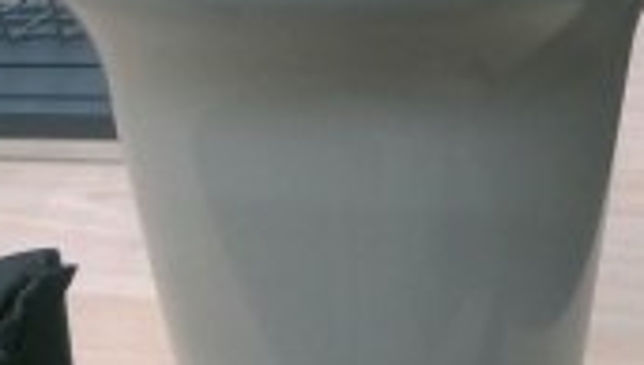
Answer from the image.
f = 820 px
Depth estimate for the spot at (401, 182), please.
about 9.9cm

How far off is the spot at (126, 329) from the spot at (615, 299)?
about 16.3cm

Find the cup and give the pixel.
(374, 231)

